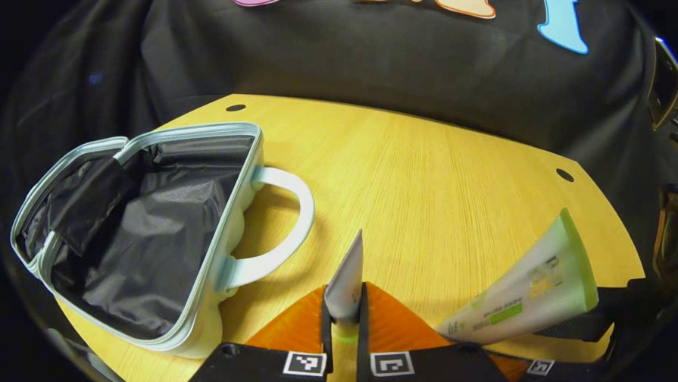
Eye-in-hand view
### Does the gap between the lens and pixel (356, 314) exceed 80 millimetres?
yes

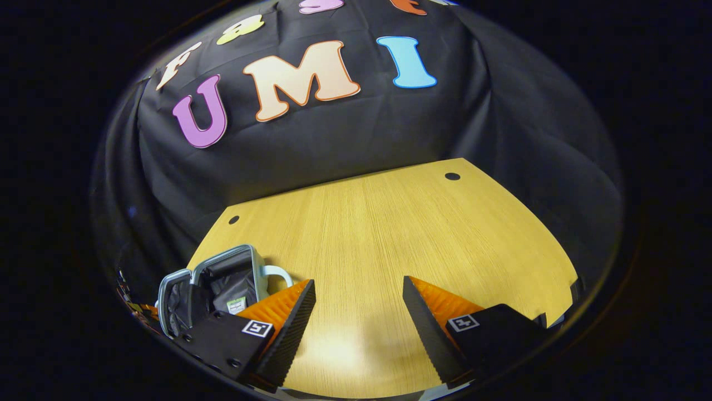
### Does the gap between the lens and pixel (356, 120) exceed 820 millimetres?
no

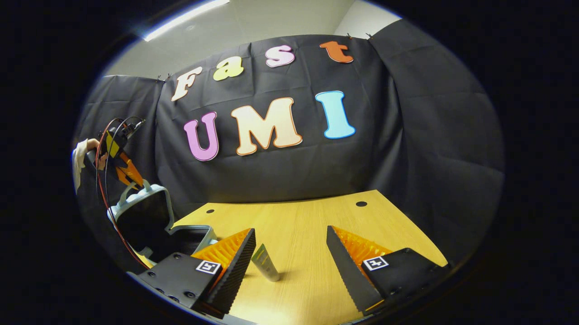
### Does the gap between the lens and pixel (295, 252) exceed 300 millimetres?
yes

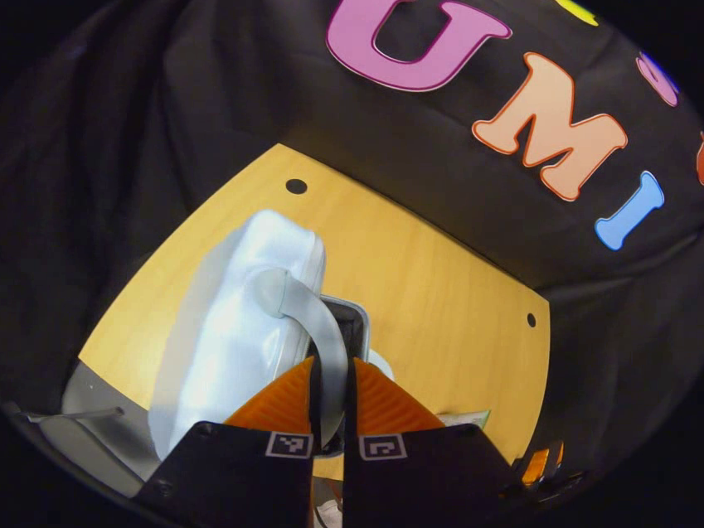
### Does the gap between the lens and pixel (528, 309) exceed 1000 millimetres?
no

